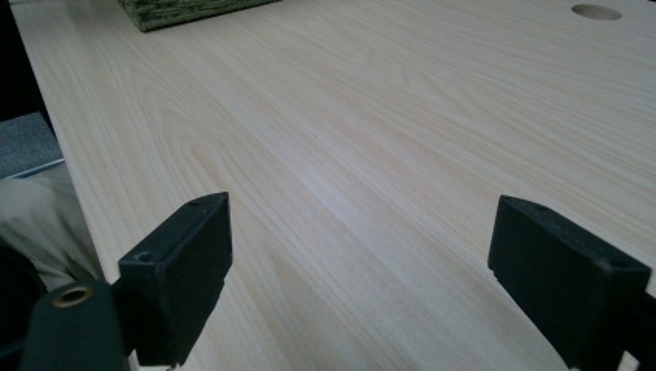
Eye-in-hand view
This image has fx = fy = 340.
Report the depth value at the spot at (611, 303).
0.064 m

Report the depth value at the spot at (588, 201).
0.184 m

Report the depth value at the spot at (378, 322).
0.141 m

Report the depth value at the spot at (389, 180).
0.197 m

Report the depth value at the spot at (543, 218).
0.083 m

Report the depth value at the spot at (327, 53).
0.307 m

